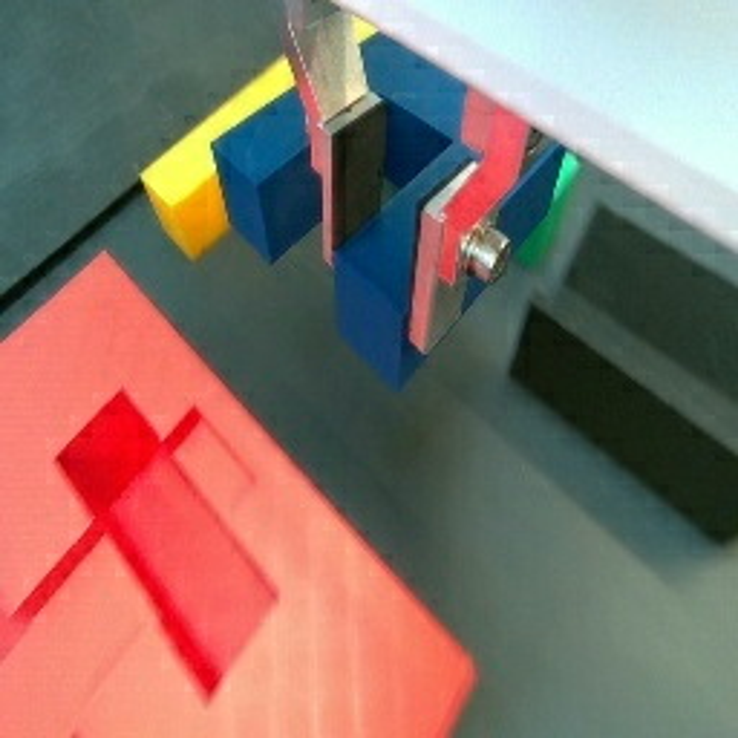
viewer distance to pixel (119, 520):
22.1 centimetres.
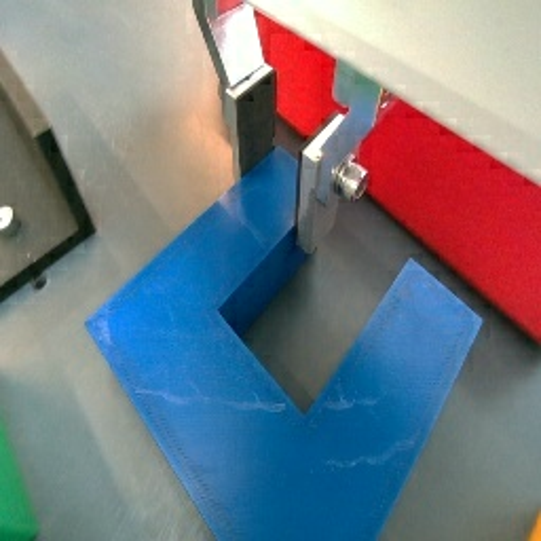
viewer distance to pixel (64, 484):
11.7 centimetres.
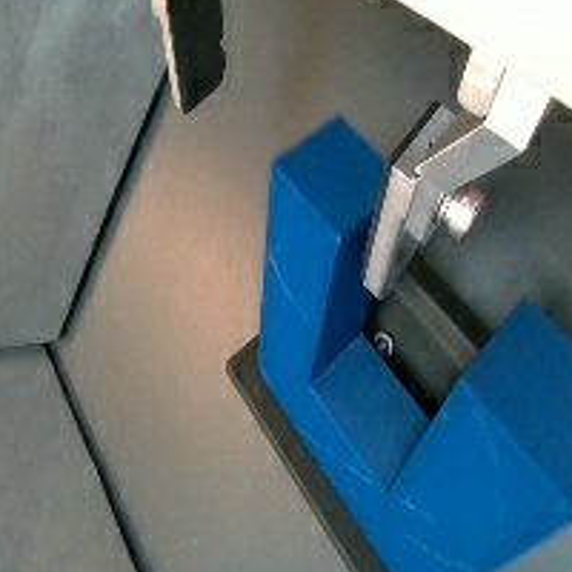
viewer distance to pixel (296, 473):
19.5 centimetres.
